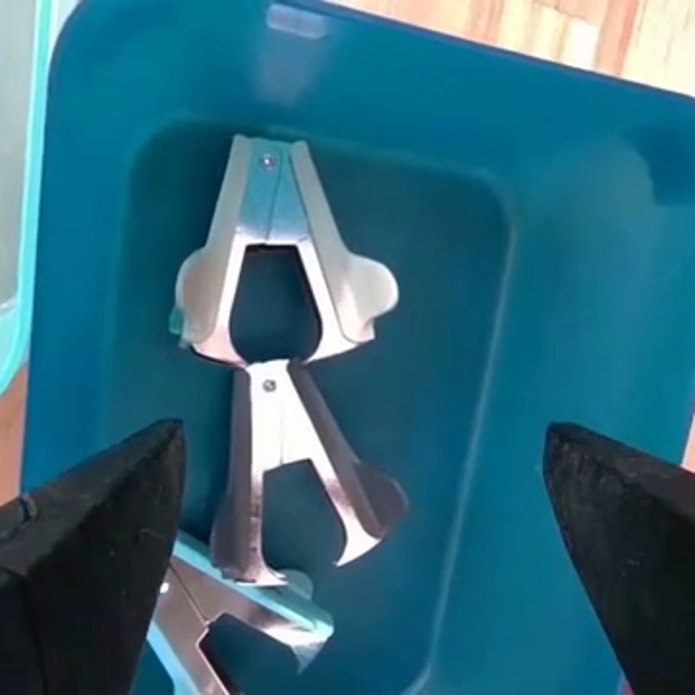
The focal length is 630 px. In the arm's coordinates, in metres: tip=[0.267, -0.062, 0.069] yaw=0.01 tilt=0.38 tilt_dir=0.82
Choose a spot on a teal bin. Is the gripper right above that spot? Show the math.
Teal bin: pixel (655, 230)
Where the gripper would land: (300, 415)
Error right in the image ~ 0.071 m
Error up in the image ~ 0.043 m
Image right, in the arm's axes = (cos(yaw), sin(yaw)) = (cos(0.01), sin(0.01)) = (1.000, 0.010)
Image up, in the arm's axes = (-sin(yaw), cos(yaw)) = (-0.010, 1.000)
Move = error right * image right + error up * image up = 0.071 * (1.000, 0.010) + 0.043 * (-0.010, 1.000) = (0.071, 0.044) m
Target = tip + move = (0.267, -0.062) + (0.071, 0.044) = (0.338, -0.018) m
Length of the move = sqrt(0.071**2 + 0.044**2) = 0.084 m
Lined up (within 0.02 m)? 0.084 >= 0.02, so no
